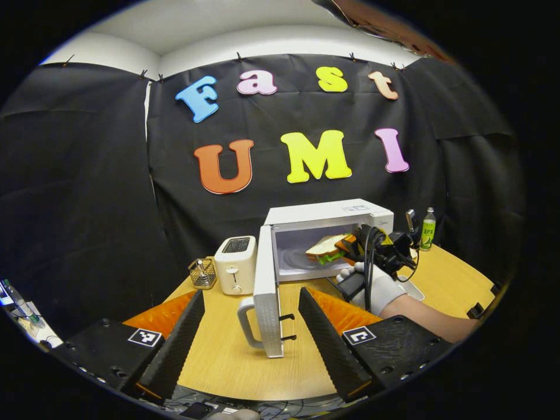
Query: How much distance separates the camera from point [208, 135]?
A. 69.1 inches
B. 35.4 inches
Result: B
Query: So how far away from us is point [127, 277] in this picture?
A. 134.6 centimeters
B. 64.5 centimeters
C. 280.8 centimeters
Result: B
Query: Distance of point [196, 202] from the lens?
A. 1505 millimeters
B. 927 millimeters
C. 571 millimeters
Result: B
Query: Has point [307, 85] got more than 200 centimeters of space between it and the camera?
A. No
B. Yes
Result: A
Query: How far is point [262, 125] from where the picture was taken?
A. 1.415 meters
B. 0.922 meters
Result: B
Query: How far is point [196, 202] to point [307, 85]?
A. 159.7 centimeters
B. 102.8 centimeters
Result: B
